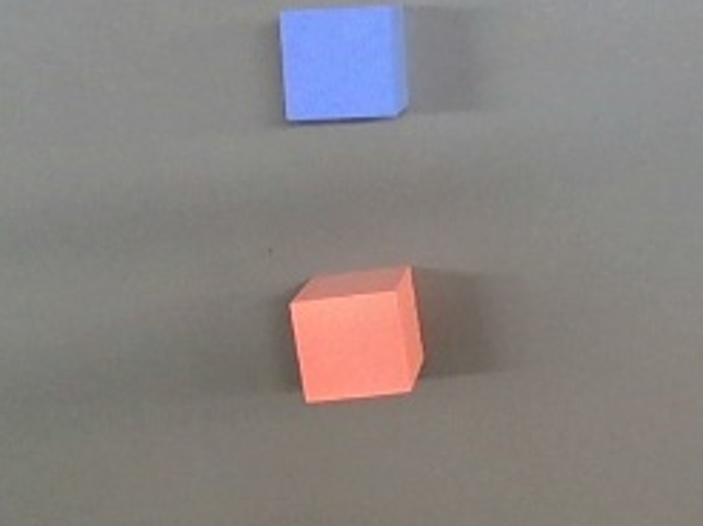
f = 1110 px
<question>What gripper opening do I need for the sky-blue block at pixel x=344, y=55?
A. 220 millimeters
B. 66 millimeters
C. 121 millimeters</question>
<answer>B. 66 millimeters</answer>
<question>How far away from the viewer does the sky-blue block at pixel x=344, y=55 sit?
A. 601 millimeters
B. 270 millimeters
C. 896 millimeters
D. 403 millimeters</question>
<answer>A. 601 millimeters</answer>
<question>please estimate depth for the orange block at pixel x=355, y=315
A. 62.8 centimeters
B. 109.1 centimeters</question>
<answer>A. 62.8 centimeters</answer>
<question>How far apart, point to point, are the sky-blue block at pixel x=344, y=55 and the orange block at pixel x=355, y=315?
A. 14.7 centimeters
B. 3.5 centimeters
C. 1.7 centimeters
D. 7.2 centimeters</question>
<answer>A. 14.7 centimeters</answer>
